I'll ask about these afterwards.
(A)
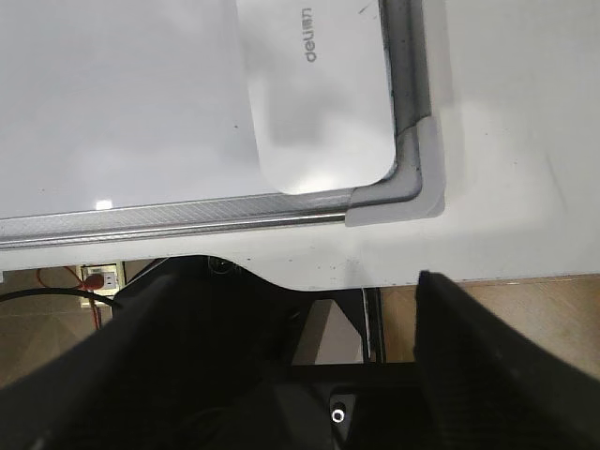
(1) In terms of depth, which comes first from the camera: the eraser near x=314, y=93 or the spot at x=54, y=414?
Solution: Of the two, the eraser near x=314, y=93 and the spot at x=54, y=414, the one nearest the camera is the spot at x=54, y=414.
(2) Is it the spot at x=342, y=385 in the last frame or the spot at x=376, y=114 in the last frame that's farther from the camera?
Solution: As for the spot at x=342, y=385 in the last frame and the spot at x=376, y=114 in the last frame, the farther away is the spot at x=342, y=385 in the last frame.
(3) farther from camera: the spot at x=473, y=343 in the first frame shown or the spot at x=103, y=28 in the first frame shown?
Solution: For the spot at x=473, y=343 in the first frame shown versus the spot at x=103, y=28 in the first frame shown, the deeper object is the spot at x=103, y=28 in the first frame shown.
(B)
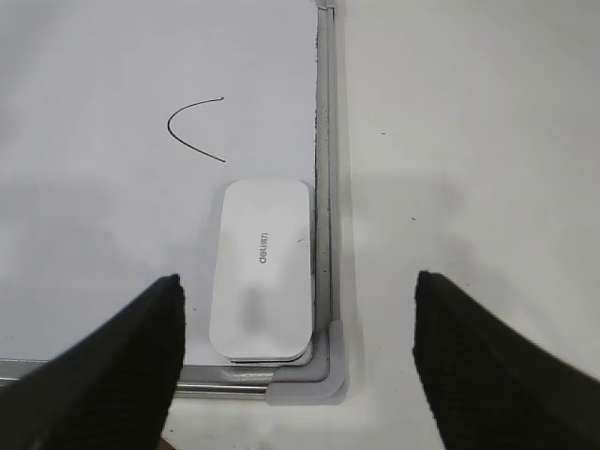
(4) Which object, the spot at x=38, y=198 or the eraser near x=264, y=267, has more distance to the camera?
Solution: Comparing the spot at x=38, y=198 with the eraser near x=264, y=267, the object at greater depth is the spot at x=38, y=198.
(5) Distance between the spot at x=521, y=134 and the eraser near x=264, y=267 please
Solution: The 3D distance between the spot at x=521, y=134 and the eraser near x=264, y=267 comes to 27.1 centimeters.
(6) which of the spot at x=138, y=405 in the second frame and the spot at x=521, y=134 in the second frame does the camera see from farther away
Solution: Of the spot at x=138, y=405 in the second frame and the spot at x=521, y=134 in the second frame, the one sitting further away is the spot at x=521, y=134 in the second frame.
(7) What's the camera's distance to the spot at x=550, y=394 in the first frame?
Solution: Relative to the camera, the spot at x=550, y=394 in the first frame sits at a depth of 6.9 centimeters.
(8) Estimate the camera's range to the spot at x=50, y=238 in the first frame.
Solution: The distance from the camera to the spot at x=50, y=238 in the first frame comes out to 26.0 centimeters.
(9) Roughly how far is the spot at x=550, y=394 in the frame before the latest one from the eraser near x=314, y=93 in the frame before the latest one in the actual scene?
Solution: A straight line from the spot at x=550, y=394 in the frame before the latest one to the eraser near x=314, y=93 in the frame before the latest one would be 15.5 centimeters long.
